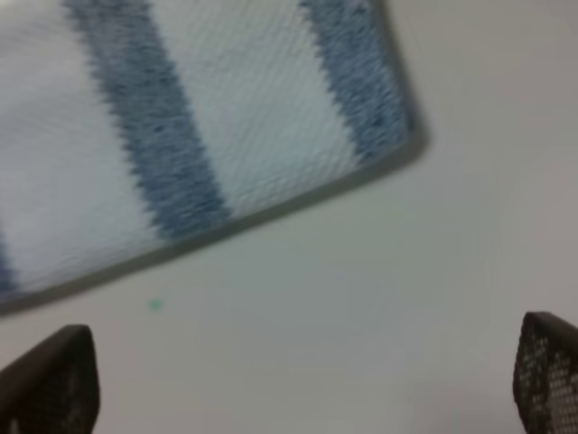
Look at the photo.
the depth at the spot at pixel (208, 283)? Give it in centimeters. Looks like 38.4 centimeters.
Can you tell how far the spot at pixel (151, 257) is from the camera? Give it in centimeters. About 38.3 centimeters.
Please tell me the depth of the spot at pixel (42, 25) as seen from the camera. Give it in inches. Maybe 14.9 inches.
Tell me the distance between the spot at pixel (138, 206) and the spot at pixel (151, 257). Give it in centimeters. Roughly 3.6 centimeters.
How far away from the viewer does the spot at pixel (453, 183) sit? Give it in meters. The spot at pixel (453, 183) sits about 0.391 meters away.
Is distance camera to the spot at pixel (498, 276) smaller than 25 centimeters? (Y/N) N
